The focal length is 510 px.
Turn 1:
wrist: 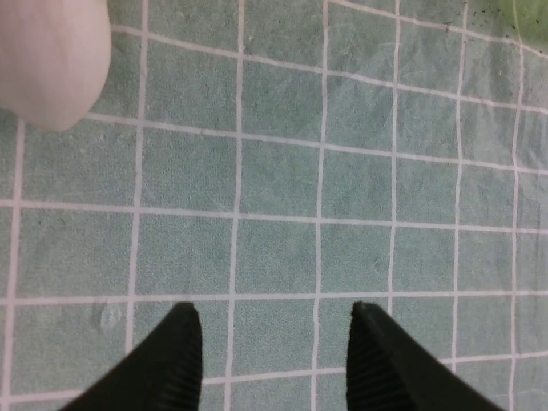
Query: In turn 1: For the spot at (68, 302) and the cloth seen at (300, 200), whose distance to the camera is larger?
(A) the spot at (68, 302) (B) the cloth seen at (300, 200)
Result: B
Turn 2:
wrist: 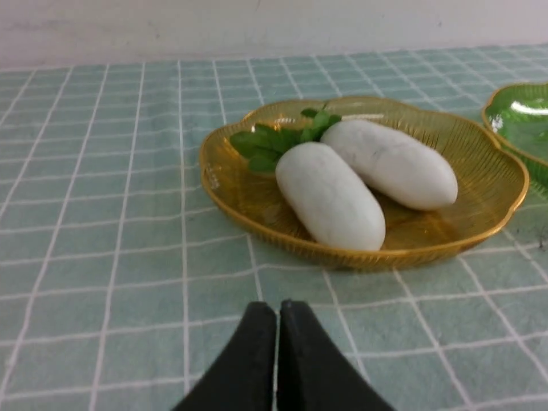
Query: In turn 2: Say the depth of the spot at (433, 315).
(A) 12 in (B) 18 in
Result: A
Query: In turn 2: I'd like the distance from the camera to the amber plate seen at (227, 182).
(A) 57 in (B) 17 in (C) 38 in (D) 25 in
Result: B
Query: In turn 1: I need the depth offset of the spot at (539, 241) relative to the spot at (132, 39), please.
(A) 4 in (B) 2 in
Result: A
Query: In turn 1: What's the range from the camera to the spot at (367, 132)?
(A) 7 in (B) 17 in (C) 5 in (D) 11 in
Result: D
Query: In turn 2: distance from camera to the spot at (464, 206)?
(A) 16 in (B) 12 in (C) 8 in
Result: A
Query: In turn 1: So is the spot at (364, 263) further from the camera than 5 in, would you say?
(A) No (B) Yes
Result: B
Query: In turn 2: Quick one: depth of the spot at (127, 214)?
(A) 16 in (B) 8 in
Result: A
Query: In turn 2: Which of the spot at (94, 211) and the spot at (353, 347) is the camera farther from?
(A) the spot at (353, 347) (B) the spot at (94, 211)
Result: B
